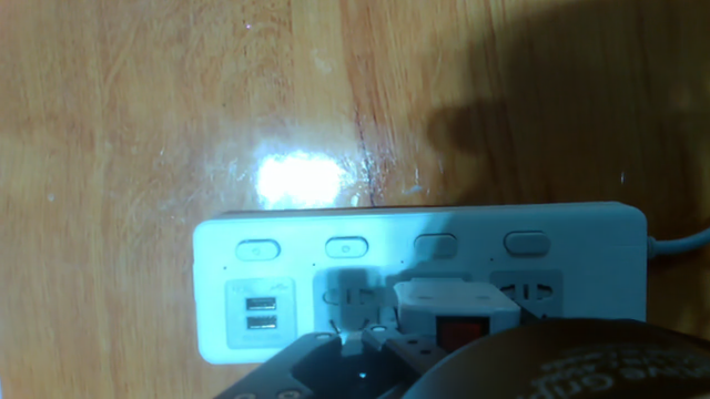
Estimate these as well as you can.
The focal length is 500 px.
Query: what depth is the surface at (305, 57) at
Result: 10.3 inches
Query: what depth is the surface at (335, 166) at
Result: 10.5 inches
Query: what depth is the surface at (101, 278) at
Result: 10.6 inches
Query: what depth is the surface at (378, 220) at
Result: 9.3 inches
Query: what depth is the surface at (518, 156) at
Result: 10.4 inches
Query: what depth is the surface at (158, 317) at
Result: 10.7 inches
